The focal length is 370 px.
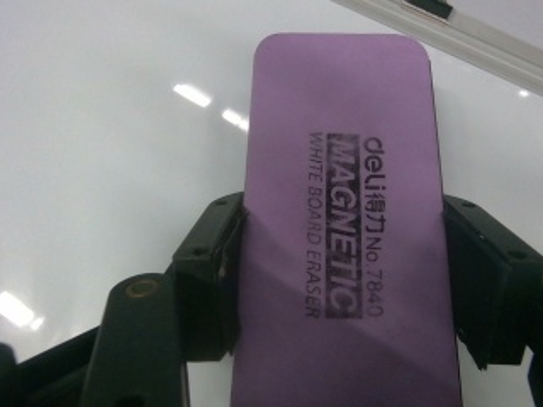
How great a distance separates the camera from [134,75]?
138 millimetres

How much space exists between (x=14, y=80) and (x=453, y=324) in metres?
0.16

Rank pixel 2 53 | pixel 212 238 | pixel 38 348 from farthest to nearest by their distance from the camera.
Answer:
1. pixel 2 53
2. pixel 38 348
3. pixel 212 238

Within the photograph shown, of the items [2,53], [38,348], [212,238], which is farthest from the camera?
[2,53]

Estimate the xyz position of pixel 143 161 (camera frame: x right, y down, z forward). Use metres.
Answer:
(-0.043, -0.014, 0.128)

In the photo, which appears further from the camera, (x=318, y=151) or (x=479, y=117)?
(x=479, y=117)

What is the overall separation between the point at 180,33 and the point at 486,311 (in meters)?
0.14

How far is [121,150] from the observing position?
13.0cm

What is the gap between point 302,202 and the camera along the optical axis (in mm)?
81

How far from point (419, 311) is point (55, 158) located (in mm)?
124

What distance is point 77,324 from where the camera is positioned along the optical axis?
11.5 centimetres

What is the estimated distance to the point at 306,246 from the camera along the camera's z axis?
0.257ft

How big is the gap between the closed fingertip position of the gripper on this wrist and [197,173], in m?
0.05

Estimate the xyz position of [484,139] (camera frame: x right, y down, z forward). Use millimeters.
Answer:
(74, -22, 121)

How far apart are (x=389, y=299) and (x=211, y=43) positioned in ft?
0.37

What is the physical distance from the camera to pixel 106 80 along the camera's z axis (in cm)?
13.9

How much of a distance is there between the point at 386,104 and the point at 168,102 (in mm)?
81

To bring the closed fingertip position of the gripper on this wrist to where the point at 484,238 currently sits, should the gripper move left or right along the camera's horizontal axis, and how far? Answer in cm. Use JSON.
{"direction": "right", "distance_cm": 2.2}

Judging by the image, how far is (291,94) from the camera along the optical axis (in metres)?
0.09

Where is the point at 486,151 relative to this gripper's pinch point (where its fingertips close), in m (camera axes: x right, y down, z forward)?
(0.055, -0.024, 0.009)

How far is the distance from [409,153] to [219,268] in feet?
0.16

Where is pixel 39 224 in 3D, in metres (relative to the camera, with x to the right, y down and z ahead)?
(-0.074, 0.007, 0.125)

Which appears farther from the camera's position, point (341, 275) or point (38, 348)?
point (38, 348)

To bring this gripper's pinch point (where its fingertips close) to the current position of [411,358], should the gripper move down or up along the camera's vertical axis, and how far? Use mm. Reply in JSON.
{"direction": "down", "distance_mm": 24}

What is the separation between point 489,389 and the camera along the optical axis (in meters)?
0.10

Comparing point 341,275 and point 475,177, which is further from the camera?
point 475,177

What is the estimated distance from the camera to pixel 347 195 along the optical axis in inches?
3.15
